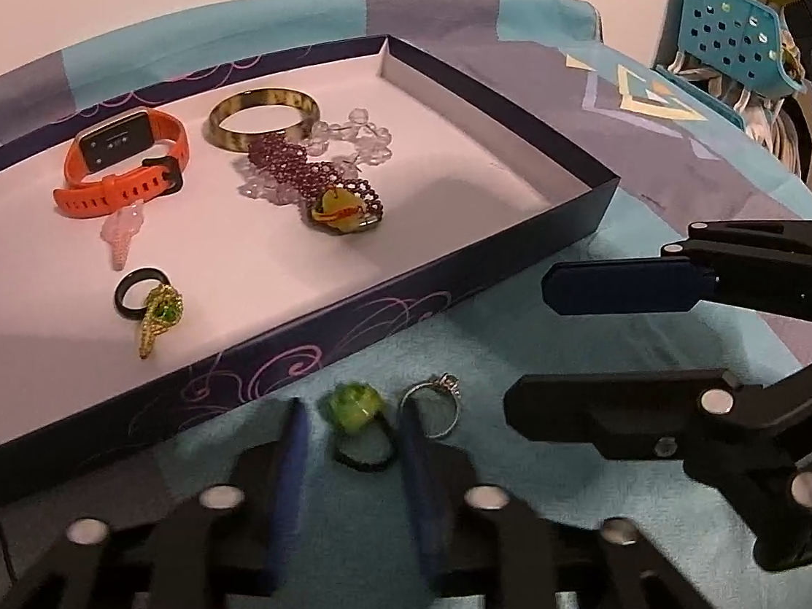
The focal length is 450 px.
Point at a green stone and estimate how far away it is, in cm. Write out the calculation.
Position in the image: (353, 403)
Edge pixels: (334, 424), (371, 386)
Size in pixels = sqrt((371 - 334)^2 + (424 - 386)^2) = 53 px
Actual size: about 1.5 cm
Depth = focal length * actual size / size in pixels = 450 * 1.5 / 53 = 12.7 cm
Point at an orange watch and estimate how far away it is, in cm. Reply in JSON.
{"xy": [130, 133], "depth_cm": 20.5}
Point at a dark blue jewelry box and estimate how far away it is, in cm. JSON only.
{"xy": [150, 413], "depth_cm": 10.7}
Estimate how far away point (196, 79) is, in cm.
22.3
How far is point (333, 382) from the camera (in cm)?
13.7
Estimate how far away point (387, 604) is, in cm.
9.6
